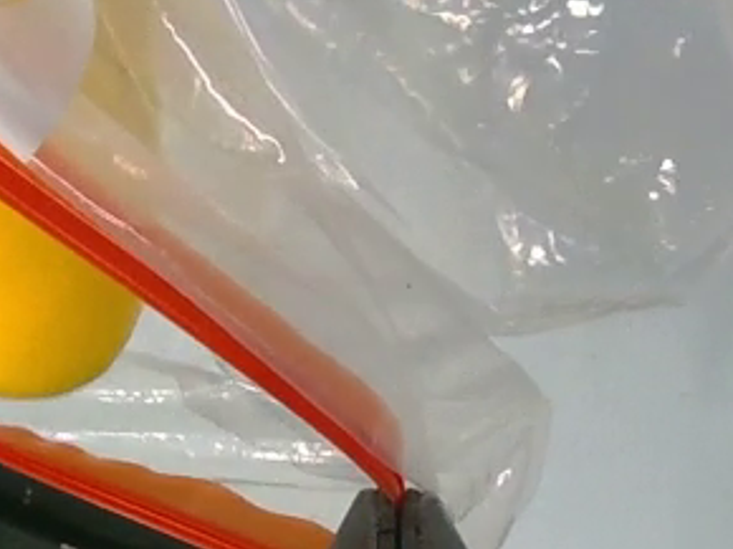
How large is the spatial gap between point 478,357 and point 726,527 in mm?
101

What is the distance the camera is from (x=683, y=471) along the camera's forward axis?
1.043 feet

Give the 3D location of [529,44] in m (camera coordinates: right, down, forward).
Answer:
(0.052, -0.073, 0.322)

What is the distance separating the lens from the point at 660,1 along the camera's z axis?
302 mm

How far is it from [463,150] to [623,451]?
115 mm

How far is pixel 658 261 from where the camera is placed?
315 millimetres

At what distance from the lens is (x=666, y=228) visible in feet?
1.030

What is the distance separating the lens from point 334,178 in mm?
361

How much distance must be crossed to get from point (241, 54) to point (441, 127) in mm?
78

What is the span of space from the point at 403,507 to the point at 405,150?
0.226 m

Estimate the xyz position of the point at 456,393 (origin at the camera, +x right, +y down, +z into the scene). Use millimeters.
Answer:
(31, 42, 350)

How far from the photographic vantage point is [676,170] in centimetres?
31.1

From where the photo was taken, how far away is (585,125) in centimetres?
32.1

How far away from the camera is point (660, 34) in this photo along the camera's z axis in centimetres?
30.4

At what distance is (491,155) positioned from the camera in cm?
33.5

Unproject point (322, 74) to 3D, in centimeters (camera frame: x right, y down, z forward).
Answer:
(-1.6, -7.0, 35.6)
